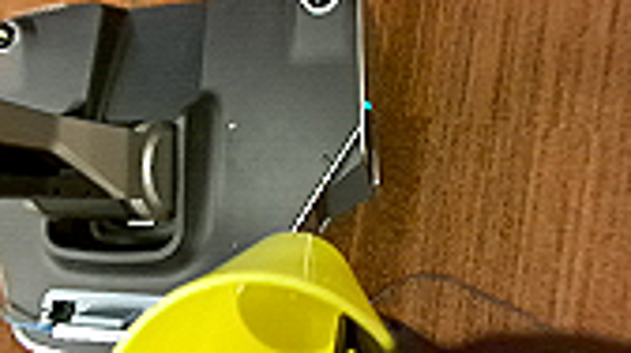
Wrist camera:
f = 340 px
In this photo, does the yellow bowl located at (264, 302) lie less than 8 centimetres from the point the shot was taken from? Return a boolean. false
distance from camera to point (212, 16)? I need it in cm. 48.7 centimetres
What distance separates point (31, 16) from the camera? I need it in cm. 54.3 centimetres
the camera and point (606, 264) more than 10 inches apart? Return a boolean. true
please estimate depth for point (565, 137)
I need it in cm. 64.4 centimetres
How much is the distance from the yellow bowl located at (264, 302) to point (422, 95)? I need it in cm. 62.7 centimetres
